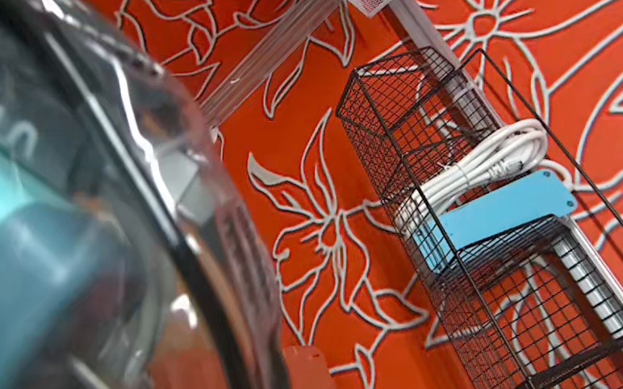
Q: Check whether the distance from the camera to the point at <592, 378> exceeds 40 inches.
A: no
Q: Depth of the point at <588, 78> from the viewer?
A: ~24.3 inches
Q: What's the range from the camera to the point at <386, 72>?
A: ~30.6 inches
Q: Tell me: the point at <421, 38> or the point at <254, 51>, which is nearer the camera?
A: the point at <421, 38>
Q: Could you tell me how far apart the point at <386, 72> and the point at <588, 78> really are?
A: ~10.4 inches
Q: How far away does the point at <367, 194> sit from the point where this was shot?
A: ~30.5 inches
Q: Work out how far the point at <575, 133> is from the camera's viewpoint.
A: ~24.2 inches
